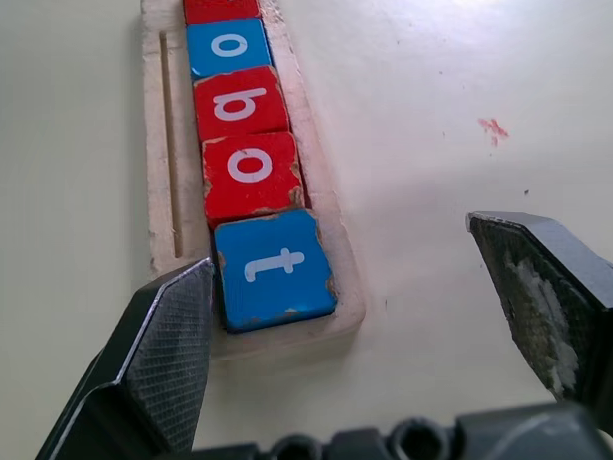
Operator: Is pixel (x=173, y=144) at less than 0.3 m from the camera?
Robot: Yes
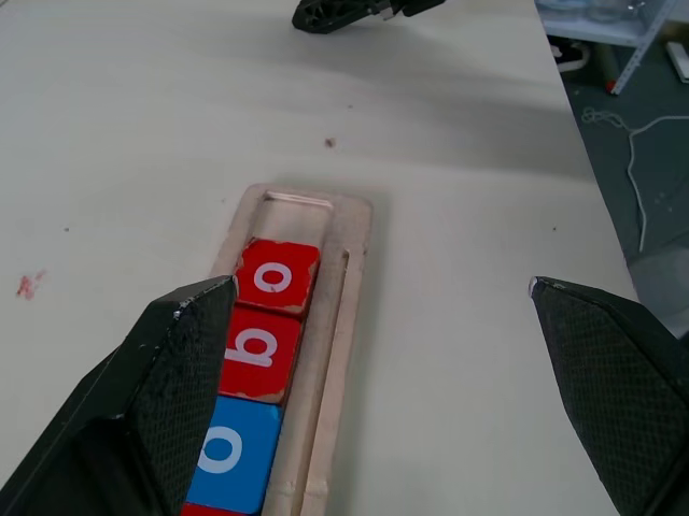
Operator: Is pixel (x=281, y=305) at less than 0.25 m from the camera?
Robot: Yes
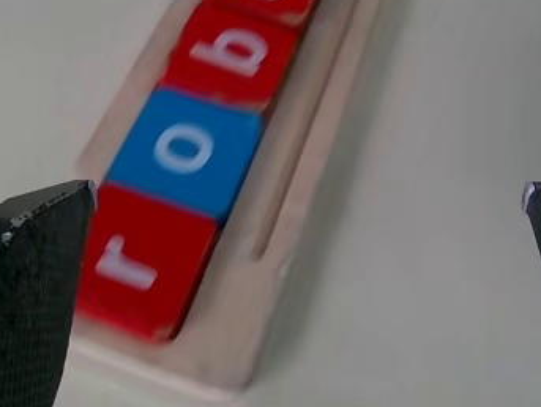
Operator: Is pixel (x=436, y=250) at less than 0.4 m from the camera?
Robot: Yes
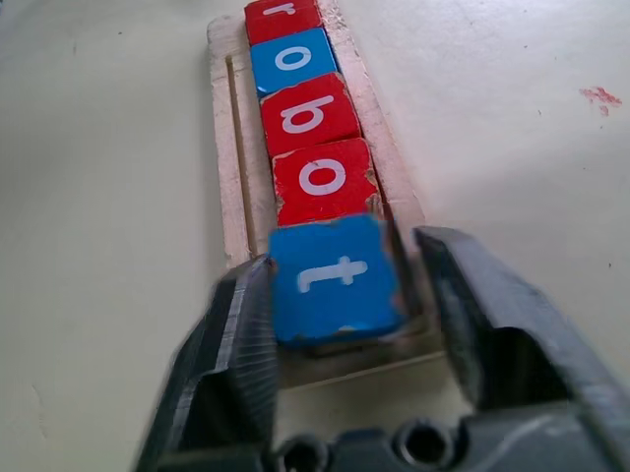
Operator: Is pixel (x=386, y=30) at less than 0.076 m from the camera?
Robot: No
